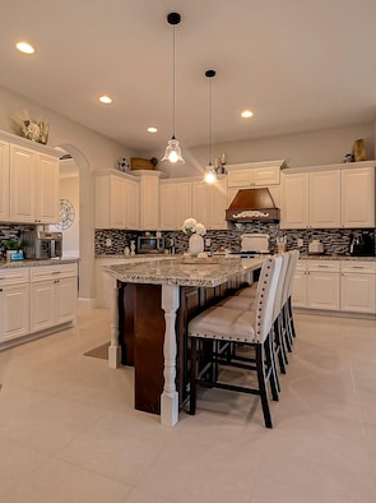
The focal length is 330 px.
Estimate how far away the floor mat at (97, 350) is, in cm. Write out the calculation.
Edges: (83, 355), (109, 343)
Physical size ≈ 28.3 cm
Apparent size = sqrt((109 - 83)^2 + (355 - 343)^2) = 29 px
Distance from the camera = focal length * physical size / apparent size = 330 * 28.3 / 29 = 322.0 cm
